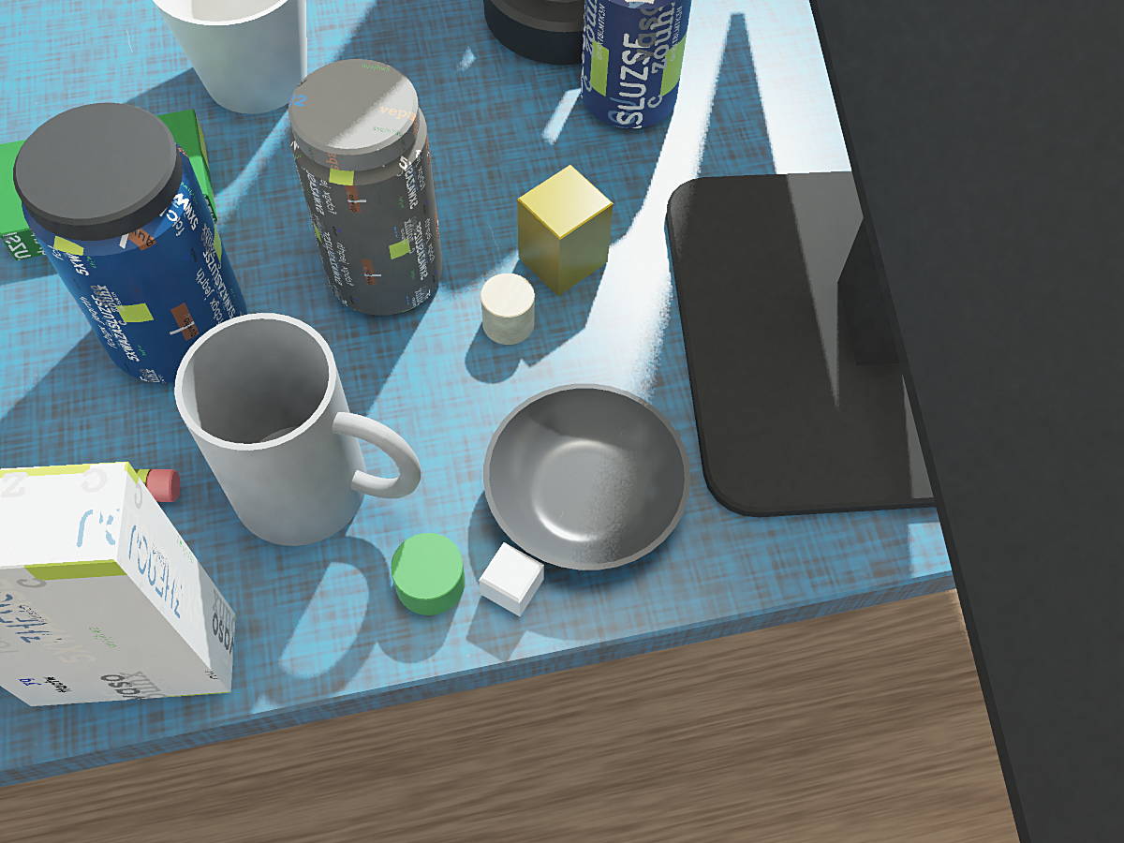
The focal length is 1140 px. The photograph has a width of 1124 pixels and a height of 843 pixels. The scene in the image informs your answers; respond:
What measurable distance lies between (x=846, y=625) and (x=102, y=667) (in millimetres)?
860

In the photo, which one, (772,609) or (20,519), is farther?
(772,609)

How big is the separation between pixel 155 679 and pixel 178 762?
2.171ft

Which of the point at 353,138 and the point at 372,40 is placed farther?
the point at 372,40

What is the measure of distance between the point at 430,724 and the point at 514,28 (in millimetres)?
692

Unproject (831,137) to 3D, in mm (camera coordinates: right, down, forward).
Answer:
(168, -177, 711)

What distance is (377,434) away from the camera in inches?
19.81

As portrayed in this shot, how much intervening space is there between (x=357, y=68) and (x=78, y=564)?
0.907 feet

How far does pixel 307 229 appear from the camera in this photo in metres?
0.668

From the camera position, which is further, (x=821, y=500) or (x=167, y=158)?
(x=821, y=500)

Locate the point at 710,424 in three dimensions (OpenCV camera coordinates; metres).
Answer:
(0.078, 0.002, 0.600)

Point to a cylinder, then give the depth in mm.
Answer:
(508, 308), 610 mm

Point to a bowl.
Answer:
[586,476]

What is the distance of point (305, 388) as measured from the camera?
0.564 meters

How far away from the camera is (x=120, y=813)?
42.58 inches

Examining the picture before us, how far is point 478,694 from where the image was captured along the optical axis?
45.00 inches

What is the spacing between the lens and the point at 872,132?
1.783ft

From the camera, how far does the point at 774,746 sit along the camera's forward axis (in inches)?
44.25

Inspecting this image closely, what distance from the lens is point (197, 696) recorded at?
0.536 m
